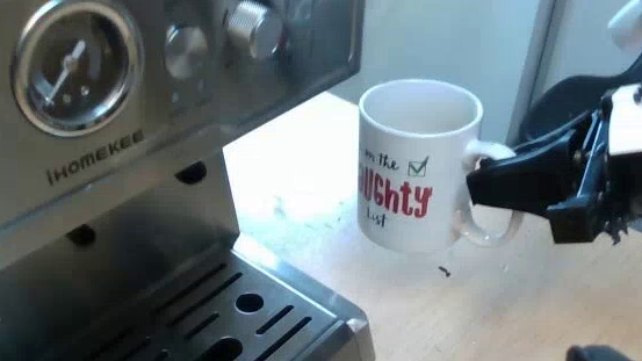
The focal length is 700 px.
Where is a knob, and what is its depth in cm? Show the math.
Pixel: (253, 26)
Edge pixels: (234, 8), (276, 46)
Span in pixels = sqrt((276 - 234)**2 + (46 - 8)**2) = 57 px
Real span ~ 2.2 cm
Depth = focal length * real span / span in pixels = 700 * 2.2 / 57 = 27.0 cm
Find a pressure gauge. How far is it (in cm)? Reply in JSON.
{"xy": [74, 64], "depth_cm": 22.4}
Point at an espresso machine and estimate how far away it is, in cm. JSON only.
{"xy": [135, 81], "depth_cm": 24.3}
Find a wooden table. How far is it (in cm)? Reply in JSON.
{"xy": [483, 360], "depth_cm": 51.0}
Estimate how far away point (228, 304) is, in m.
0.457
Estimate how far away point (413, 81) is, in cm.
48.5
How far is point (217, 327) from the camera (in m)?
0.441
